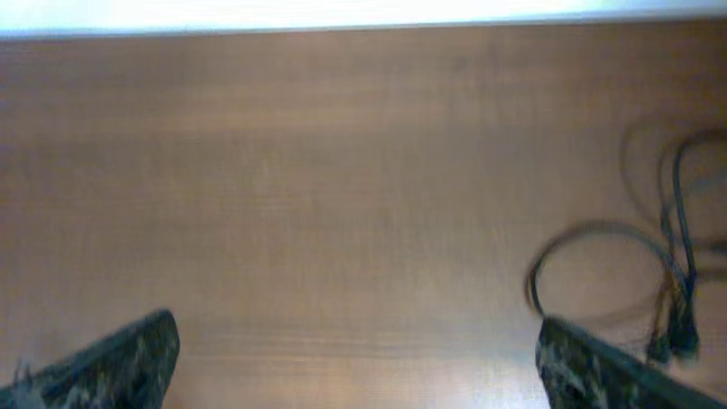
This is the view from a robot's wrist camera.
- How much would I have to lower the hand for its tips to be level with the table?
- The tips are 0.328 meters up.
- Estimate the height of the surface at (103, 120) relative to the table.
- It's 0.000 meters up.
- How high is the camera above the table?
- It's 0.427 meters up.
